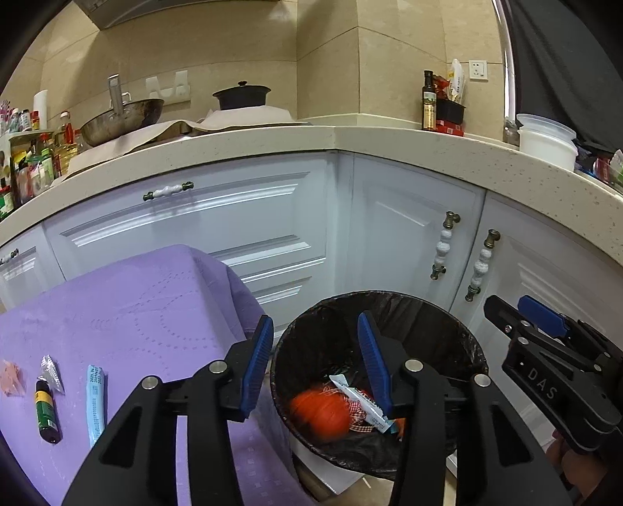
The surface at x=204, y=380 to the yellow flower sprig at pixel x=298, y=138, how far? I can't spot any yellow flower sprig.
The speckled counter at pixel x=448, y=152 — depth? 27.1 centimetres from the camera.
